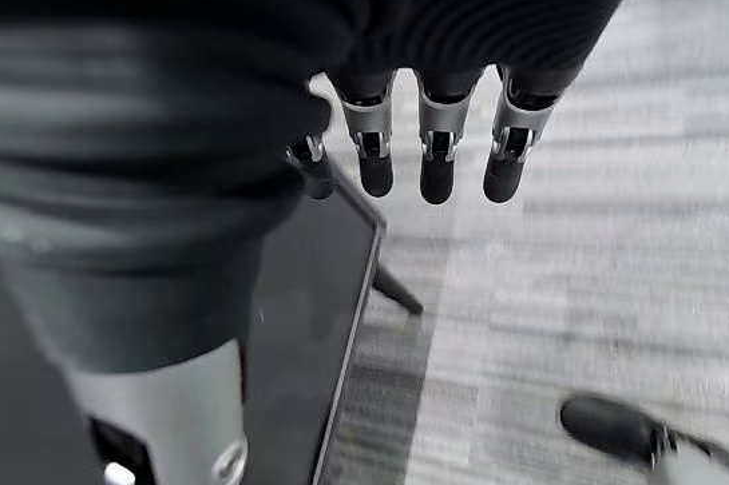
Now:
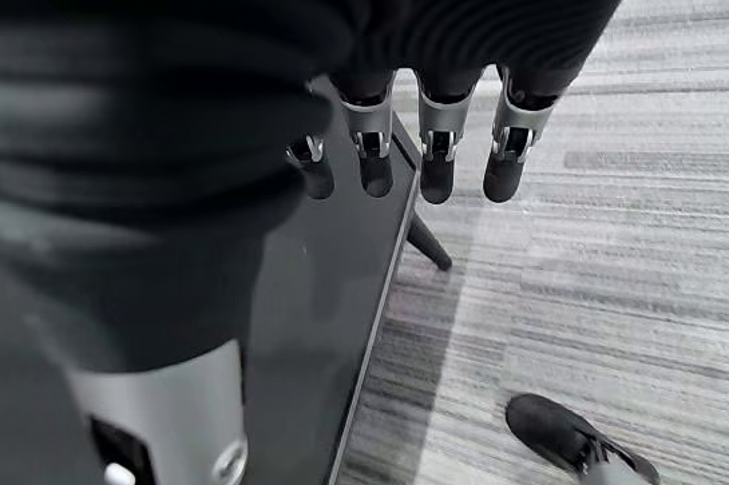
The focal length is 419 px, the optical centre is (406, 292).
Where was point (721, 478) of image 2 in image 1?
out of view
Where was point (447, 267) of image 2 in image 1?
[418, 311]
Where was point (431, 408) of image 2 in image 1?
[408, 455]
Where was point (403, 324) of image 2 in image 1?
[376, 368]
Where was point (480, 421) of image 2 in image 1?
[458, 467]
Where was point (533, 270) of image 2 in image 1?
[501, 312]
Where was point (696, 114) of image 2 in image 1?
[639, 163]
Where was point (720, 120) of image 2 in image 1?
[661, 169]
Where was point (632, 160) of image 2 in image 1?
[585, 207]
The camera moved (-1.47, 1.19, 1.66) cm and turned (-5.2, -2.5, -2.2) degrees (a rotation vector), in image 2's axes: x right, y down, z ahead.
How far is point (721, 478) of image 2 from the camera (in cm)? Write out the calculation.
Same point in image 1: out of view, so can't triangulate
Depth ≈ 47.7 cm
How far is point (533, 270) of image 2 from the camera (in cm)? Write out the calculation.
Same point in image 1: (501, 312)
Lens distortion: small
Corrected for the turn = (501, 312) rotated by (5.2, 2.5, 2.2) degrees = (520, 278)
Disparity in x = 520 - 533 = -13 px
Pixels from centre = 520 - 406 = 114 px
Depth = (focal length × move right - pixels from centre × move ahead) / disparity = (419 × (-1.47) - 114 × 1.66) / (-13) = (-615.93 - 189.24) / (-13) = -805.17 / (-13) = 61.9 cm
